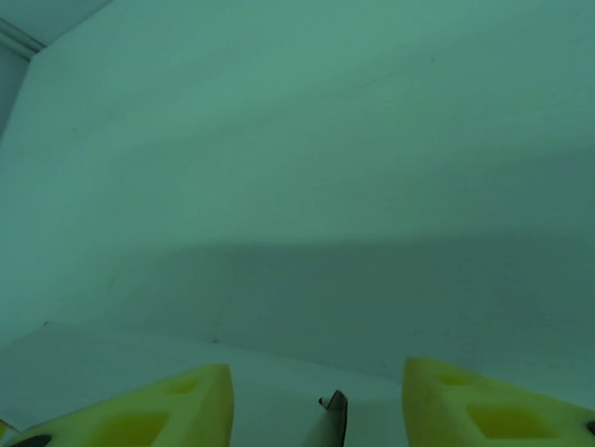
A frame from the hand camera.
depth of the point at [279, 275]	251 mm
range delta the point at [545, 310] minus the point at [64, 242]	-243 mm
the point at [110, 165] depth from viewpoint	409 mm
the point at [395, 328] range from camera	201 mm
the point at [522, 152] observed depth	193 mm
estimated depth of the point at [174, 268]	306 mm
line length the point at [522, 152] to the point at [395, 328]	98 mm
